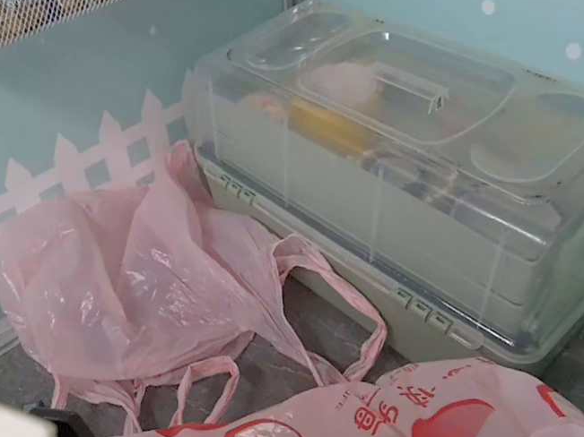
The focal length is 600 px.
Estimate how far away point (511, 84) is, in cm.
52.1
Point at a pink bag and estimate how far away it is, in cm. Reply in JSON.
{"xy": [139, 278], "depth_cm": 64.4}
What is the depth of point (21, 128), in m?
0.65
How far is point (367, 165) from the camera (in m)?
0.51
